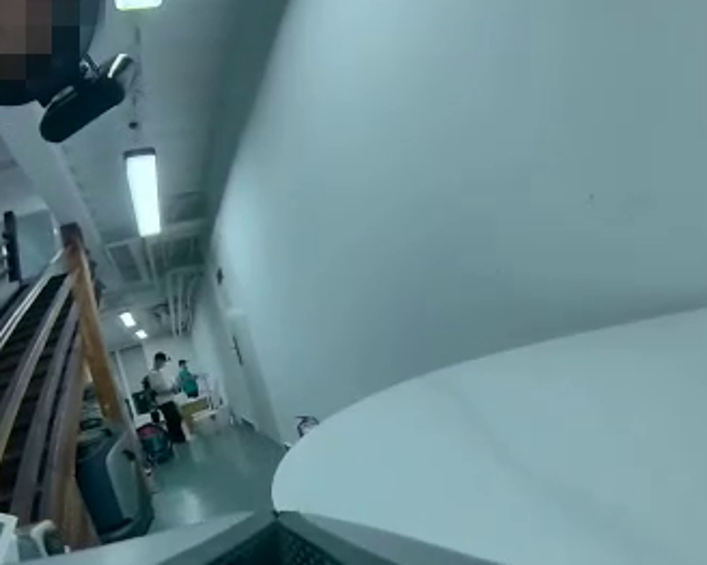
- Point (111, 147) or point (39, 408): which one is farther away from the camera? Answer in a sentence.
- The farther one is point (111, 147).
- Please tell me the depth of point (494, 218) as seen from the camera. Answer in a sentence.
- The camera is 0.716 m from point (494, 218).
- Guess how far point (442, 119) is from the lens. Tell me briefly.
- Close to 0.772 m.
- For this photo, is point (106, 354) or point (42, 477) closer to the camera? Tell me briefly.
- Point (42, 477), it seems.
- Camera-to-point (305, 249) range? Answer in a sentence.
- The camera is 1.533 m from point (305, 249).
